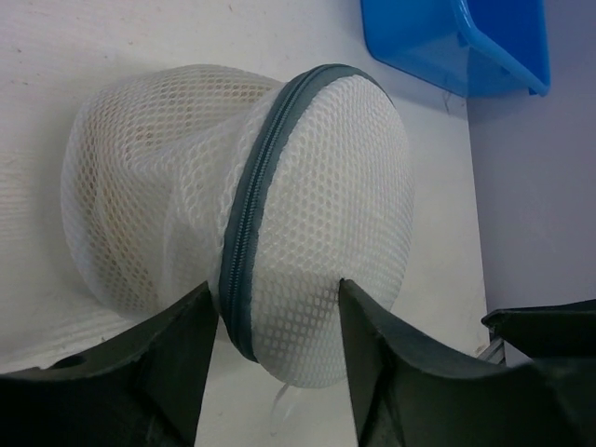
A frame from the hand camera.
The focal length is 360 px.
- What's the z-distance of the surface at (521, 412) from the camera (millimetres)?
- Roughly 38 millimetres.
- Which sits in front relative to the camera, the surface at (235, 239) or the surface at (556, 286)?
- That would be the surface at (235, 239).
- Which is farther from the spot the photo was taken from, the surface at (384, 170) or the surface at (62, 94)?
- The surface at (62, 94) sits farther back.
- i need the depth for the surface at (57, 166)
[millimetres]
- 203 millimetres from the camera.
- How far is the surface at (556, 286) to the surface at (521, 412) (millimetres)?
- Best guess: 738 millimetres.
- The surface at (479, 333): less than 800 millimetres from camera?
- yes
